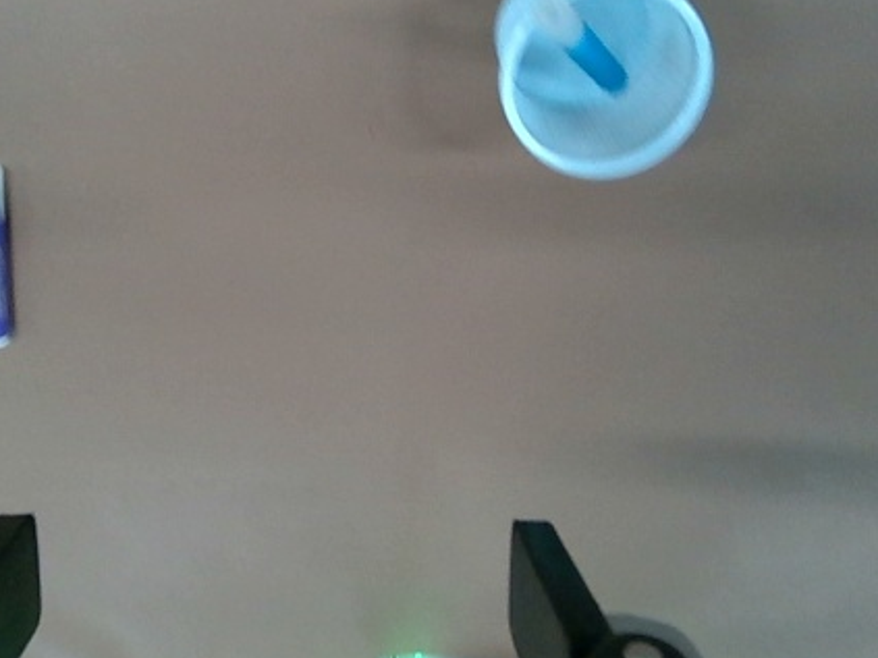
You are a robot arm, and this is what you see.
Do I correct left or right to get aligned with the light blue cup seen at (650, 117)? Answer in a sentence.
To line up with the light blue cup seen at (650, 117), the gripper must shift right.

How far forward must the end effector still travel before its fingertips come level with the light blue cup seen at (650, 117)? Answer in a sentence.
The approach depth from the fingertips to the light blue cup seen at (650, 117) is about 236 millimeters.

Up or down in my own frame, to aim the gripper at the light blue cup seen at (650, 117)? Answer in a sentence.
For pointing at the light blue cup seen at (650, 117), the required vertical shift in gripper coordinates is up.

